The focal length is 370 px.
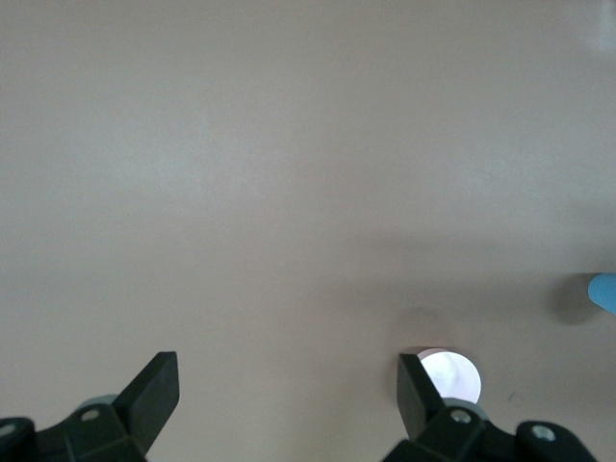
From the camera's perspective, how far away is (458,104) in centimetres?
59.2

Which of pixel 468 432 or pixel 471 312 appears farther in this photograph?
pixel 471 312

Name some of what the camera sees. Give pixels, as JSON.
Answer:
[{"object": "blue cups", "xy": [603, 292]}]

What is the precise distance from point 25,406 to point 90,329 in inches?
6.94

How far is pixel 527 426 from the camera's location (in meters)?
0.099

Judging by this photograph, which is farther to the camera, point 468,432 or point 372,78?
point 372,78

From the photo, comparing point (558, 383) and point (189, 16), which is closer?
point (189, 16)

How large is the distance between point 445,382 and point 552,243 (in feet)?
0.965

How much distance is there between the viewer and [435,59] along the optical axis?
0.585 m

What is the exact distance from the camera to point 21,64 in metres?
0.574

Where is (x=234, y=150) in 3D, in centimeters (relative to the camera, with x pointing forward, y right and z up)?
(59.2, -12.2, 13.4)

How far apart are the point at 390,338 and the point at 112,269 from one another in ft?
1.552

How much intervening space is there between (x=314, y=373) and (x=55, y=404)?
0.441 metres

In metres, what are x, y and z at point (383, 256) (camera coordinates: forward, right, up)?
(0.612, 0.119, -0.035)

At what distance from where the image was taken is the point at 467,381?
0.613m

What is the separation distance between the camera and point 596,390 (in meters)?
0.640

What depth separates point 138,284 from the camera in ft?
1.997

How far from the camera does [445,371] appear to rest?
2.034 ft
